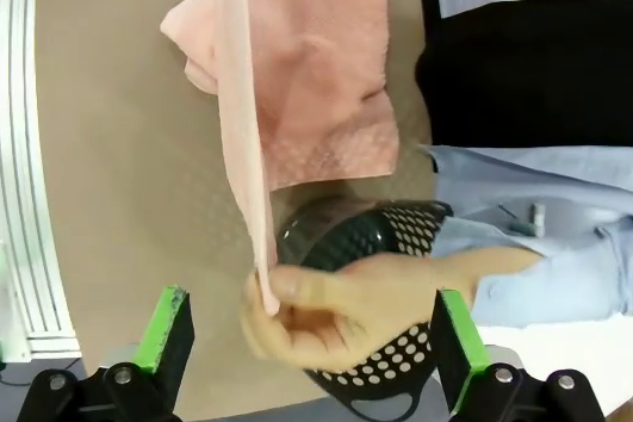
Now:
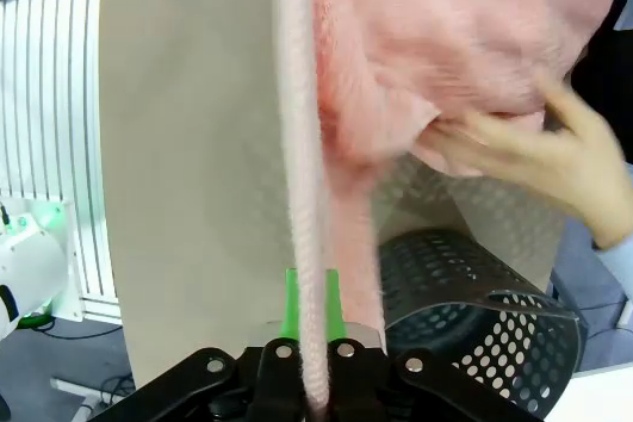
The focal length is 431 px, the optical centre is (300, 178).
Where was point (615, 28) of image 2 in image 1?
[442, 15]
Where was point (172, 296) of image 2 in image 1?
[118, 301]
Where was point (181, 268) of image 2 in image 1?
[124, 272]
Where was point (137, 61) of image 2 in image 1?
[69, 95]
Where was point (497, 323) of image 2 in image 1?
hidden
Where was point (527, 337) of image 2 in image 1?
hidden
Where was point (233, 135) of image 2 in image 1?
[154, 147]
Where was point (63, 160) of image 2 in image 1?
out of view
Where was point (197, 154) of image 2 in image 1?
[126, 167]
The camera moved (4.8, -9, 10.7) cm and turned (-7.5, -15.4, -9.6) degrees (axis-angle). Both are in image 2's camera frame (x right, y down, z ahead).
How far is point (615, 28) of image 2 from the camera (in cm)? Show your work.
In image 1: (442, 15)
Lens distortion: too large to triangulate
Depth ≈ 39.3 cm
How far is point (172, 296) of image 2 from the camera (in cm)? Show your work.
In image 1: (118, 301)
Lens distortion: too large to triangulate
Depth ≈ 54.0 cm
